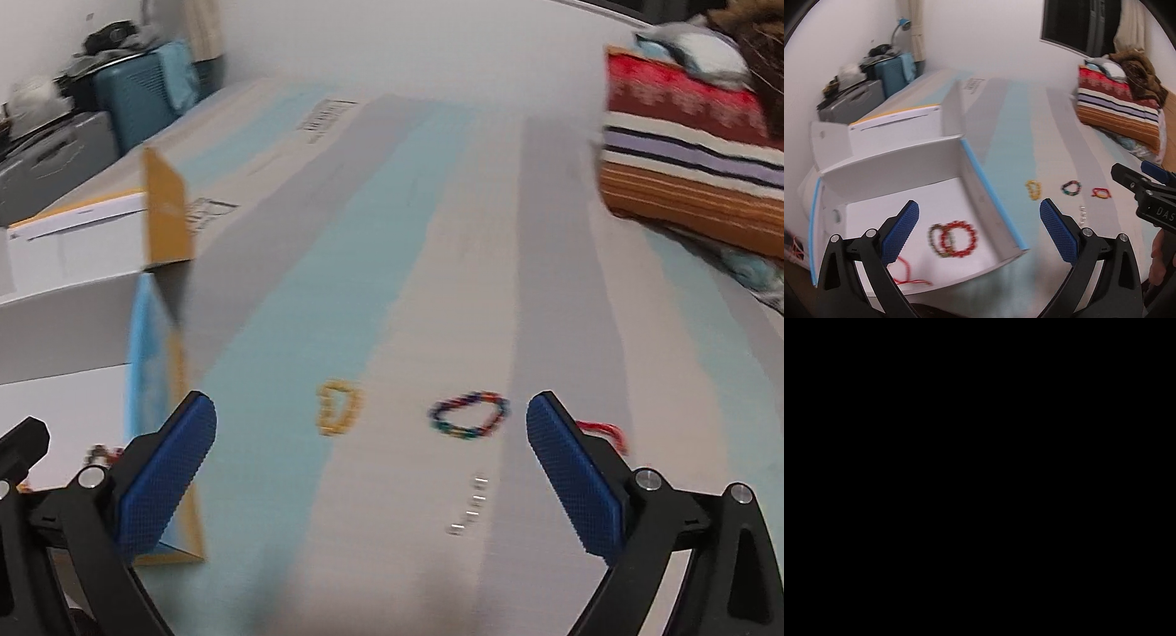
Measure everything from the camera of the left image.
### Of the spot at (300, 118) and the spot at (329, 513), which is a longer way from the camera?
I'd go with the spot at (300, 118).

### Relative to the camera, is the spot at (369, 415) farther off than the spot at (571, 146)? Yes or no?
No

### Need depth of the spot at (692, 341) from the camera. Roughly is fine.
Looks like 0.44 m.

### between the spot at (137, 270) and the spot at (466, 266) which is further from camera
The spot at (466, 266) is further.

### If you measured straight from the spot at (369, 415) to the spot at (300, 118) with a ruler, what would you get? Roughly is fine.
Approximately 0.87 m.

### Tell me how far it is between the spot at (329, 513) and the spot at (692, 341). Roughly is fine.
Roughly 0.53 m.

